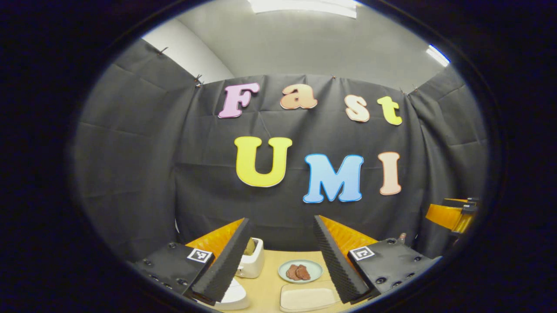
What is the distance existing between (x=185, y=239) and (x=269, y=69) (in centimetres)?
308.5

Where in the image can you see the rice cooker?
(233, 298)

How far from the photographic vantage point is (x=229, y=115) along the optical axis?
93.3 cm

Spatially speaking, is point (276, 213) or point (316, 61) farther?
point (316, 61)

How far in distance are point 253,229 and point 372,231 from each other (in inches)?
32.13

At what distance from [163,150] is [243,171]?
25.49 inches

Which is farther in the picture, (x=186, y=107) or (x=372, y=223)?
(x=186, y=107)

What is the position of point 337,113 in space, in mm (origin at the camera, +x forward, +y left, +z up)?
(807, -376, 329)

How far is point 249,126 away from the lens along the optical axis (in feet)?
2.918

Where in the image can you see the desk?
(268, 287)

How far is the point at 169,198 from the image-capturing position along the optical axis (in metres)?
0.774

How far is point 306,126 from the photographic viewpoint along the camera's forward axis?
83.0 cm

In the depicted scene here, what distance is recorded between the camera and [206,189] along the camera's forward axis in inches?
33.07

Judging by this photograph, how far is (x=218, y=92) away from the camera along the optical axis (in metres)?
0.963

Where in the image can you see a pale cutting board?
(306,298)

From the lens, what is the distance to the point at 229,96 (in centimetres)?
94.8

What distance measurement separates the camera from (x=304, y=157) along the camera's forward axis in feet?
2.637

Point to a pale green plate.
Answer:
(311, 270)

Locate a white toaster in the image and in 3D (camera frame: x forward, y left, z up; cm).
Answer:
(253, 262), at (40.4, 10.4, -47.8)

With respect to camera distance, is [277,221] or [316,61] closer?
[277,221]

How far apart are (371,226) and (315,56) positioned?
263.8 cm

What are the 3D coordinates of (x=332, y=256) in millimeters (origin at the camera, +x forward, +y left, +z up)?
(73, -40, -83)
